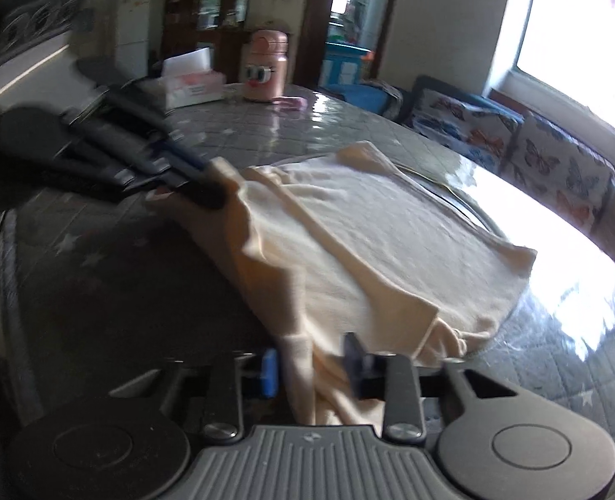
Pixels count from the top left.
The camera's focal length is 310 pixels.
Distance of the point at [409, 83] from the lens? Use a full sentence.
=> The camera sees the point at [409, 83] at a depth of 1.85 m.
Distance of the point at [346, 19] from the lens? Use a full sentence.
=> The camera sees the point at [346, 19] at a depth of 3.19 m.
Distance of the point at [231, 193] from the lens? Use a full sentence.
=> The camera sees the point at [231, 193] at a depth of 0.19 m.
